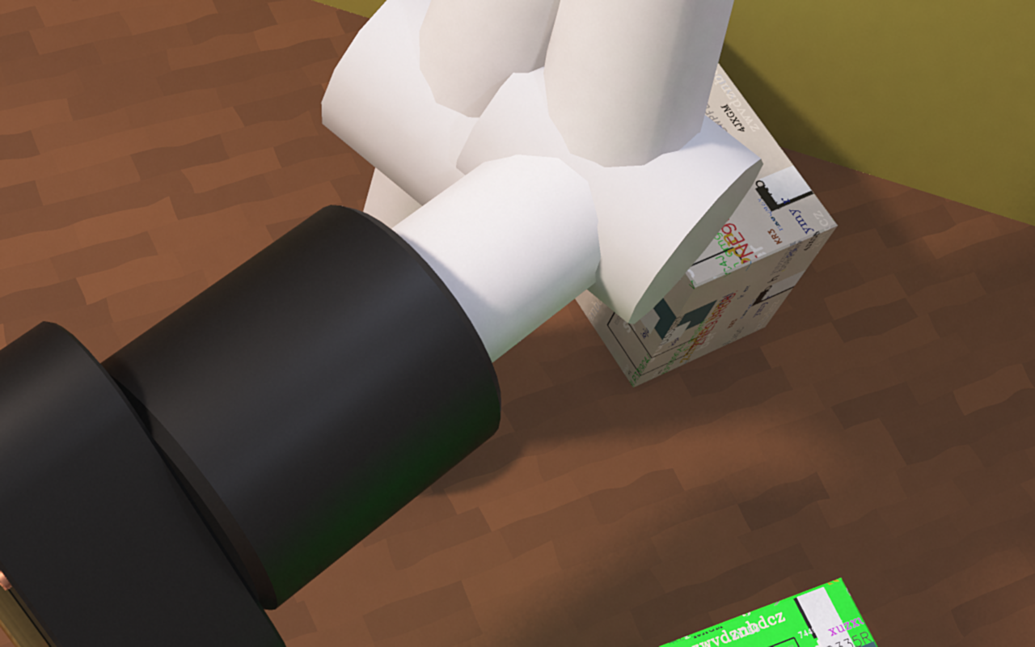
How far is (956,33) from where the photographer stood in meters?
0.674

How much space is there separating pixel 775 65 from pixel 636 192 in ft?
0.977

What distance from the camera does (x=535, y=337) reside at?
0.673 meters

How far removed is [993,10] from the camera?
66.0 cm

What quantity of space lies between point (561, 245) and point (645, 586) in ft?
0.765

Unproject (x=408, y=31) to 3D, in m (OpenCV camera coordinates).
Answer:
(-0.030, -0.080, 0.459)

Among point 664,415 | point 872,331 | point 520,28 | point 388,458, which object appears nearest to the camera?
point 388,458

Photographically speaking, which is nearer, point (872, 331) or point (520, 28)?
point (520, 28)

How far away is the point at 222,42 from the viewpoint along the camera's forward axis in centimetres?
71.0

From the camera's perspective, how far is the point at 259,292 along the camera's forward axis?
40.0 centimetres

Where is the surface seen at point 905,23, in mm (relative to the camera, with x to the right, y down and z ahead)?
(155, -120, 675)

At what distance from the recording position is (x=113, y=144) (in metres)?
0.672

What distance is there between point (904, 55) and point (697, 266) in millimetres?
152

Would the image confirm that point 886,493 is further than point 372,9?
No

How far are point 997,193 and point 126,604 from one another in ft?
1.611

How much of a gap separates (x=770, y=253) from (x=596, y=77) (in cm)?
21.8

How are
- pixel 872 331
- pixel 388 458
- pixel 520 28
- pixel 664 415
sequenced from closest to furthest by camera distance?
pixel 388 458
pixel 520 28
pixel 664 415
pixel 872 331

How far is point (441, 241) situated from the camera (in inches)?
16.66

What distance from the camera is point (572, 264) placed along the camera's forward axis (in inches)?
17.16

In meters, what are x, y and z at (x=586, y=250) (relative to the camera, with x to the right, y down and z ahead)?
(0.018, -0.019, 0.437)

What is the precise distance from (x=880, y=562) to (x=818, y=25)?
0.711 ft

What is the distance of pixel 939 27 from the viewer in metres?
0.673
